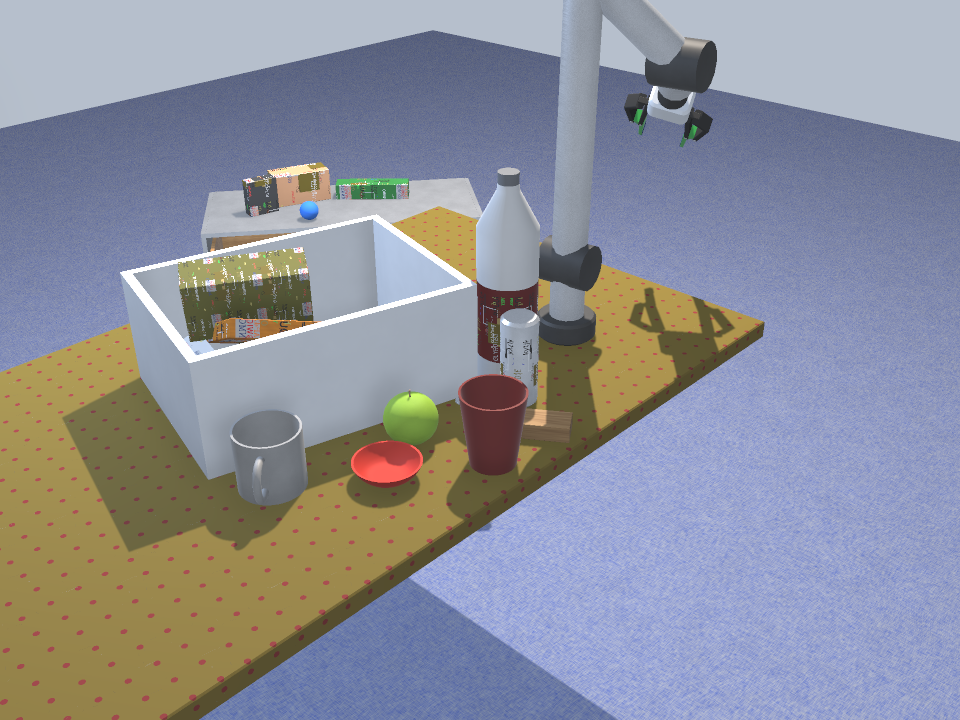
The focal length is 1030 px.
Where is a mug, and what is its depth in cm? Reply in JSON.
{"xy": [272, 464], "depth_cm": 122.7}
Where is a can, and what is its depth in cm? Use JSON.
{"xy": [520, 348], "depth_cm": 139.1}
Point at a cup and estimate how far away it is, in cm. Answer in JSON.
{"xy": [493, 427], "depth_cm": 125.8}
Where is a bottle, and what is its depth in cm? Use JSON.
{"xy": [504, 264], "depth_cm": 139.5}
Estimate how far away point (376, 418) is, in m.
1.405
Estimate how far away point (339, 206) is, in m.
2.434
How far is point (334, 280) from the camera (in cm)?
161.5
